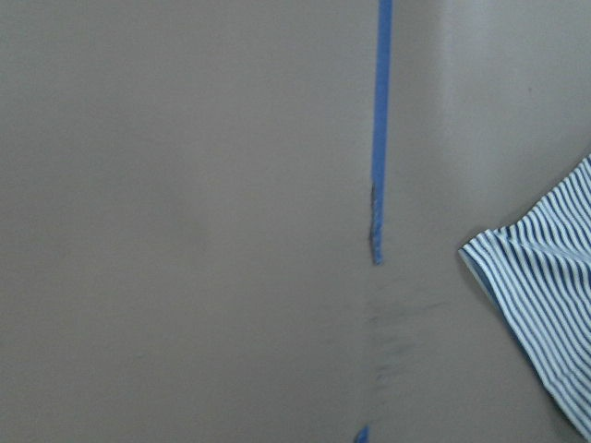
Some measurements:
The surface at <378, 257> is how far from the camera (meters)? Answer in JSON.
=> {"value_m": 0.281}
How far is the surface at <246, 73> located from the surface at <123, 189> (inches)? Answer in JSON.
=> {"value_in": 4.2}
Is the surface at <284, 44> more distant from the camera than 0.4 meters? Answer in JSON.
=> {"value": false}
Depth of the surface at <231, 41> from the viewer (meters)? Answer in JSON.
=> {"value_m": 0.281}
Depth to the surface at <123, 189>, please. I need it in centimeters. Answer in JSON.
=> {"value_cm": 25.8}
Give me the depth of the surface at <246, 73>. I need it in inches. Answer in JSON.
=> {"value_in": 11.0}
